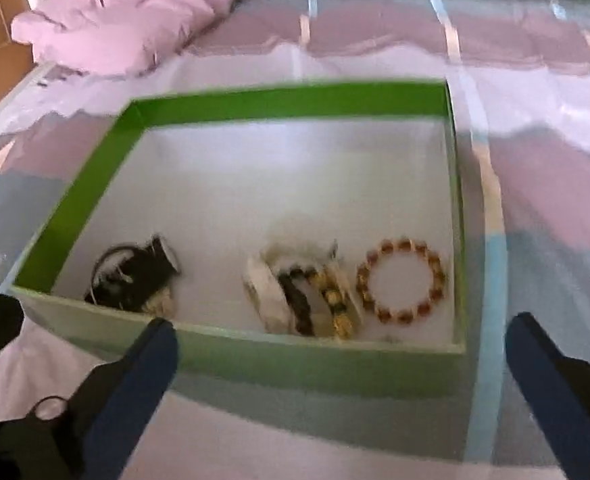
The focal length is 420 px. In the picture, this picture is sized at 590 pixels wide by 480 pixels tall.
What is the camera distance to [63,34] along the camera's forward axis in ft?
1.664

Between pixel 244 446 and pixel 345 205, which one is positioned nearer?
pixel 244 446

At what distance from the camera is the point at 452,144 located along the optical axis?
0.238 metres

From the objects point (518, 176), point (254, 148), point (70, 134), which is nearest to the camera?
point (518, 176)

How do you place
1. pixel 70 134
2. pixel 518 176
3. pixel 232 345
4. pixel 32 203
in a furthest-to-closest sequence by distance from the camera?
pixel 70 134, pixel 32 203, pixel 518 176, pixel 232 345

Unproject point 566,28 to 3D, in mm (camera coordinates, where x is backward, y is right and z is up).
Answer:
(-429, 369, 288)

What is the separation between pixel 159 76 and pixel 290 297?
17.26 inches

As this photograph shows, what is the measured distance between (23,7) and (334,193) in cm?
75.5

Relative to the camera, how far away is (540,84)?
365 mm

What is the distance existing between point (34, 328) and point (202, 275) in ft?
0.533

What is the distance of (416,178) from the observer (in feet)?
1.029

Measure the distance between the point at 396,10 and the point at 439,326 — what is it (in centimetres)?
48.8

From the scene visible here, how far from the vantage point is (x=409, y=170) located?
0.321 m

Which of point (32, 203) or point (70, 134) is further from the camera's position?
point (70, 134)

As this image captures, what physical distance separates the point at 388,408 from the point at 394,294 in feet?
0.243

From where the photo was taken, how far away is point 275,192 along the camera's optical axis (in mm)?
336

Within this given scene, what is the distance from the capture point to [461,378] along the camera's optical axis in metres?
0.215

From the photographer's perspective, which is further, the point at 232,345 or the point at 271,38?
the point at 271,38

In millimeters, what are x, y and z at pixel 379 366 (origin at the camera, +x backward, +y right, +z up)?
(-180, 37, -58)

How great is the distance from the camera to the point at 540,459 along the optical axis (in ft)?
0.566

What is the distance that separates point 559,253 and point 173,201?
0.309 metres

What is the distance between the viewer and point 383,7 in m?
0.541

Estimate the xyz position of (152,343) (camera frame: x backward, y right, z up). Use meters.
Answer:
(-0.101, -0.037, -0.027)
